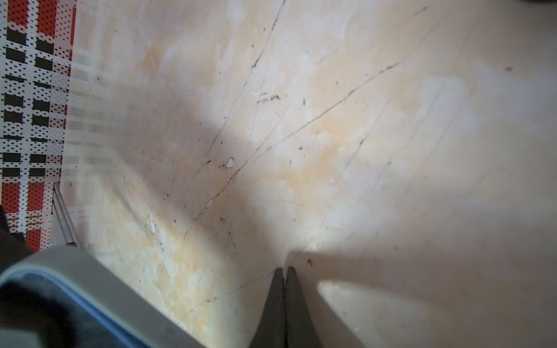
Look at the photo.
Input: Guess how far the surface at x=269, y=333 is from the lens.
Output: Close to 2.4 inches.
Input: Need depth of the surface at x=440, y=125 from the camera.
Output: Maybe 2.6 inches.
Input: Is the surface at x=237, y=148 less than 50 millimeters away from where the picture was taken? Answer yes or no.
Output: no
